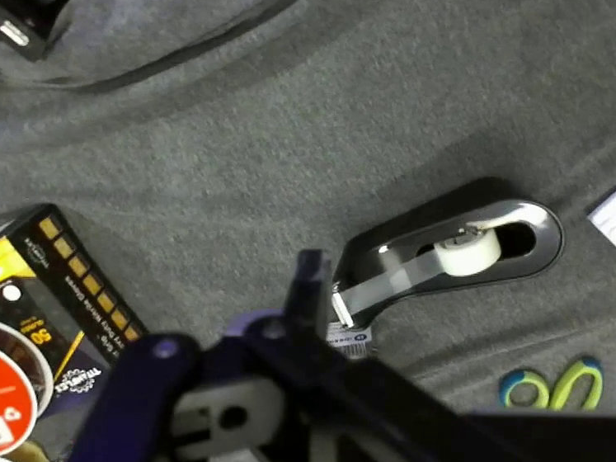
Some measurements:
Prompt: Give me the range from the camera to the black tape dispenser at pixel (414, 249). Roughly is fine. Tell me briefly.
Response: Around 410mm.

Prompt: how far the black tape dispenser at pixel (414, 249) from the spot at pixel (69, 384)
Roughly is fine. Tell me briefly.
Response: I get 266mm.

Prompt: At what distance from the camera does the spot at pixel (527, 86) appear? Roughly is fine. Tell me briefly.
Response: 406mm, roughly.

Prompt: How distant is the spot at pixel (527, 86) from the grey cloth at pixel (270, 142)? Roughly is fine. Tell me briefly.
Response: It's about 187mm.

Prompt: The spot at pixel (109, 235) — depth? Roughly is fine. Tell me briefly.
Response: About 481mm from the camera.

Prompt: How far apart, point to point, are the spot at pixel (180, 52) and the spot at pixel (167, 167)? Roughly is fine. Tell me briefly.
Response: It comes to 86mm.

Prompt: What's the depth to the grey cloth at pixel (270, 142)? Roughly is fine. Tell me briefly.
Response: About 440mm.

